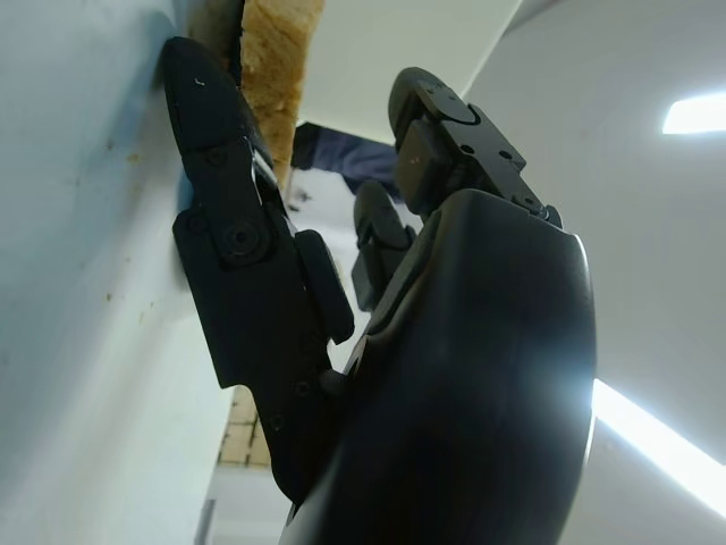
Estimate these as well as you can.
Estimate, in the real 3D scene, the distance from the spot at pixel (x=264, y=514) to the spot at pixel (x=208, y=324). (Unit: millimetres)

Roughly 4478mm.

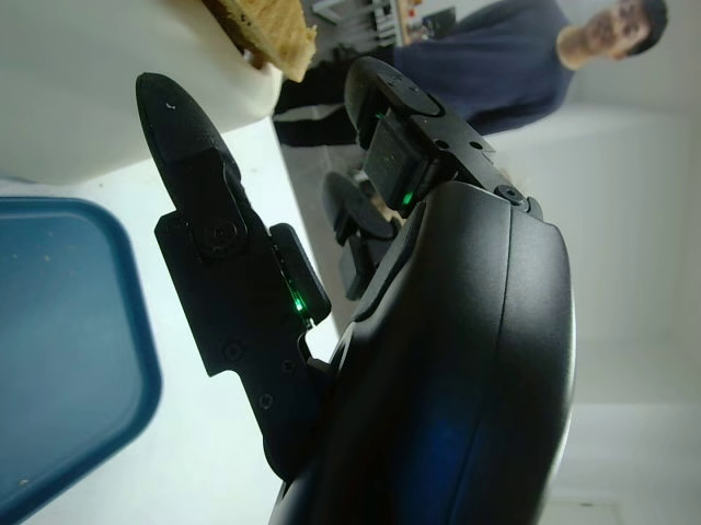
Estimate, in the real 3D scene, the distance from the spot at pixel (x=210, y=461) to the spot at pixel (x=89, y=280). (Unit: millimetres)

Roughly 201mm.

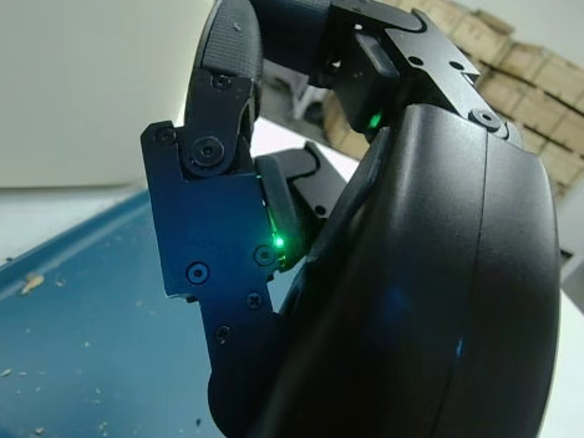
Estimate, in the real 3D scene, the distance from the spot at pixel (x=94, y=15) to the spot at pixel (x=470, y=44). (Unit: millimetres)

Roughly 3283mm.

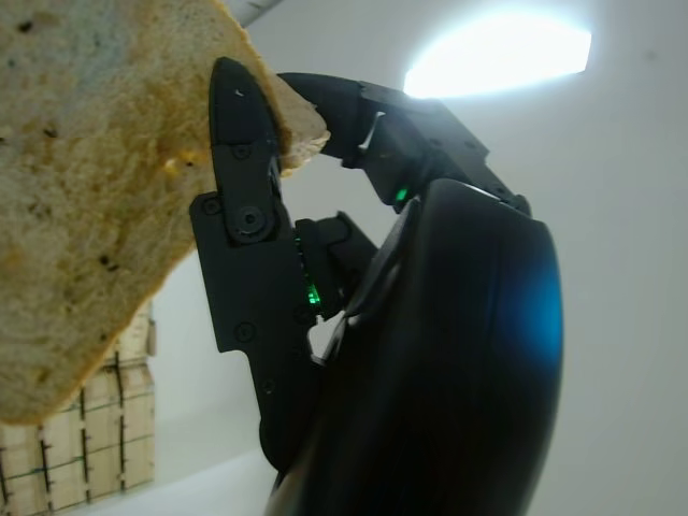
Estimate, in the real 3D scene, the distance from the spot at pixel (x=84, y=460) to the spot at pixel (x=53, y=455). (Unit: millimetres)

Roughly 261mm.

